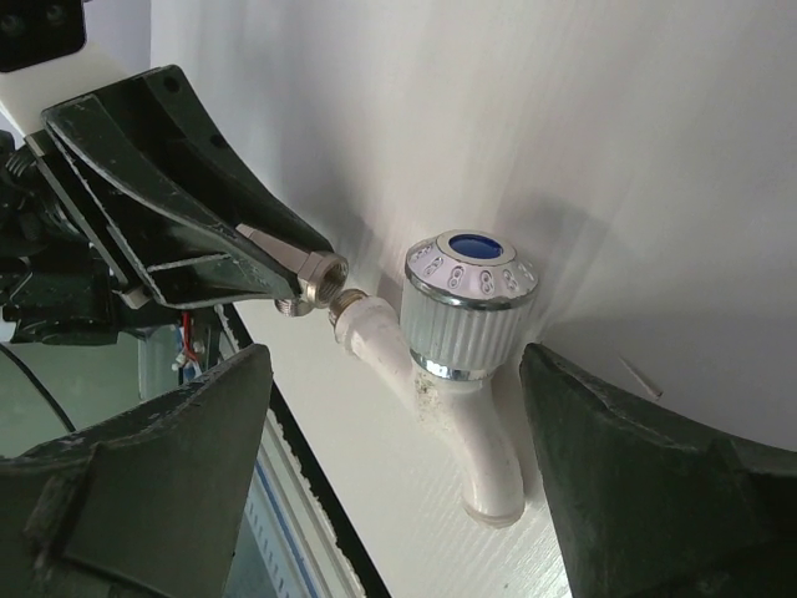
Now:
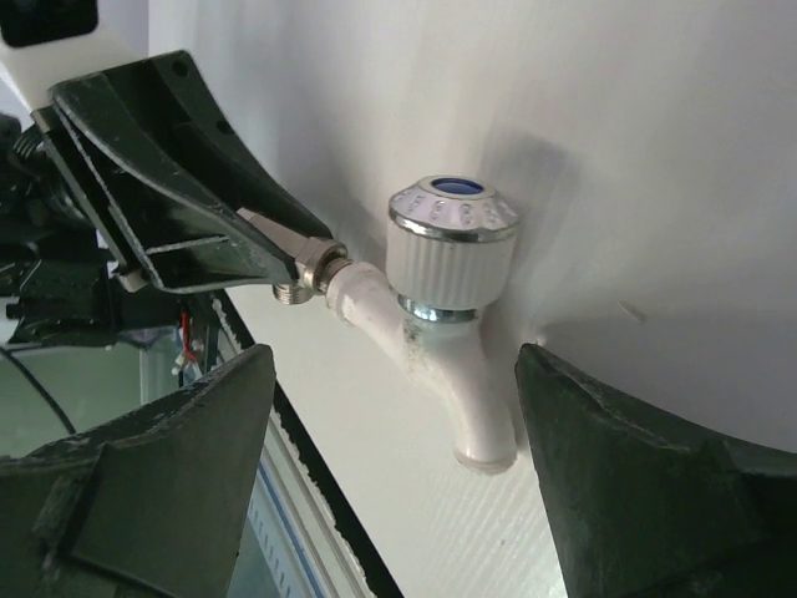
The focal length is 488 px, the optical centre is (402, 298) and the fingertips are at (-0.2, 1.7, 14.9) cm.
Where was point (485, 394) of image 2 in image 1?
[495, 451]
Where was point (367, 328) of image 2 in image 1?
[377, 368]
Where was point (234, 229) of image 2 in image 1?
[235, 248]
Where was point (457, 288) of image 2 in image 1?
[473, 352]
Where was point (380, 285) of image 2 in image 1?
[390, 322]
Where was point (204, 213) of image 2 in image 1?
[204, 232]
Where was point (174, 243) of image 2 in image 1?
[175, 261]
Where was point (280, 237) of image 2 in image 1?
[281, 253]
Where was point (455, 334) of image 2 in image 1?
[467, 391]
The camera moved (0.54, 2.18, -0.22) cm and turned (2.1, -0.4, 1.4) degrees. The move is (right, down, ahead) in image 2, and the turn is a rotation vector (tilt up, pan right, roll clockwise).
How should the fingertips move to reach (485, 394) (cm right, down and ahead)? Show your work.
In image 1: (495, 451)
Lens distortion: small
With the camera's turn undone = (495, 451) rotated by (-2.1, 0.4, -1.4) degrees = (504, 469)
Shift in y = 469 - 394 = 75 px
Pixels from centre = 469 - 298 = 171 px
Depth = (focal length · move down - pixels from centre · move ahead) / shift = (488 · 2.18 - 171 · (-0.22)) / 75 = (1063.84 - (-37.62)) / 75 = 1101.46 / 75 = 14.7 cm
Right of the camera = (x - centre x) · depth / focal length = (485 - 402) · 14.7 / 488 = 2.5 cm
Down from the camera = (y - centre y) · depth / focal length = (394 - 298) · 14.7 / 488 = 2.9 cm
Offset = (right, down, depth) - fingertips = (2.5, 2.9, 14.7) - (-0.2, 1.7, 14.9) = (2.7, 1.2, -0.2) cm
If I closed now, would that point be between the fingertips? maybe
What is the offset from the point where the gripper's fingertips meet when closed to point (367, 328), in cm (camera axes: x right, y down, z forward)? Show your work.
In image 1: (377, 368)
Lens distortion: small
With the camera's turn undone = (377, 368) rotated by (-2.1, 0.4, -1.4) degrees = (382, 387)
Shift in y = 387 - 328 = 59 px
Pixels from centre = 387 - 298 = 89 px
Depth = (focal length · move down - pixels from centre · move ahead) / shift = (488 · 2.18 - 89 · (-0.22)) / 59 = (1063.84 - (-19.58)) / 59 = 1083.42 / 59 = 18.4 cm
Right of the camera = (x - centre x) · depth / focal length = (367 - 402) · 18.4 / 488 = -1.3 cm
Down from the camera = (y - centre y) · depth / focal length = (328 - 298) · 18.4 / 488 = 1.1 cm
Offset = (right, down, depth) - fingertips = (-1.3, 1.1, 18.4) - (-0.2, 1.7, 14.9) = (-1.1, -0.6, 3.5) cm
If I closed now, would that point be between the fingertips? no
